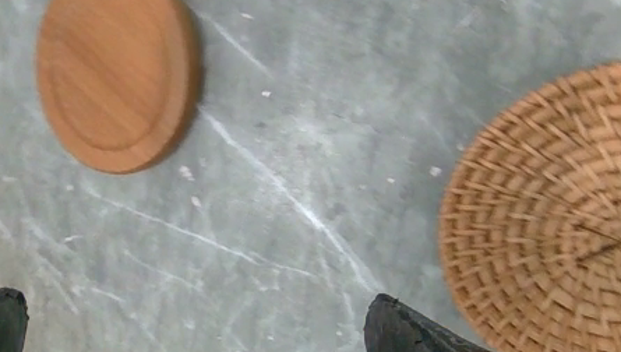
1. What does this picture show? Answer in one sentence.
A round wooden piece and a woven mat lie on a grey, marble-patterned surface, with dark gripper tips showing at the bottom edge.
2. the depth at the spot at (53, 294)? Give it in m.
0.297m
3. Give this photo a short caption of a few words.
Wooden disc and woven mat on grey marble
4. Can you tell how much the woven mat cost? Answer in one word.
No
